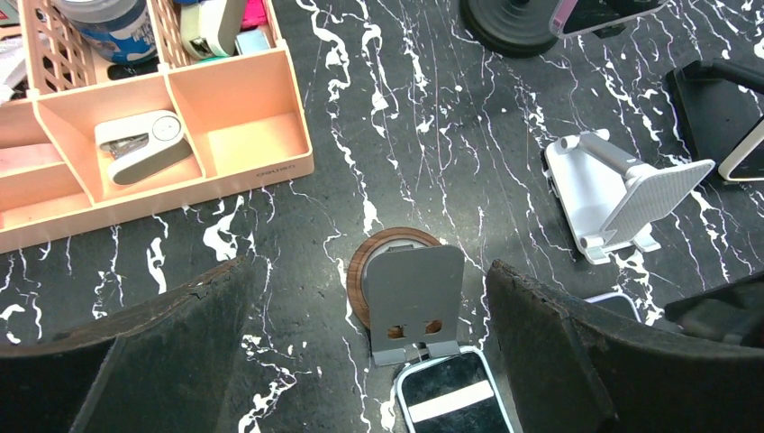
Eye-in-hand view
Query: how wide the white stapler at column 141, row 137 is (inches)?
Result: Approx. 2 inches.
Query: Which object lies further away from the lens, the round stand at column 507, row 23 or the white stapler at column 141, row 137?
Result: The round stand.
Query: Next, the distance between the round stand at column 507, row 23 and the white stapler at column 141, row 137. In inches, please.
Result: Approx. 14 inches.
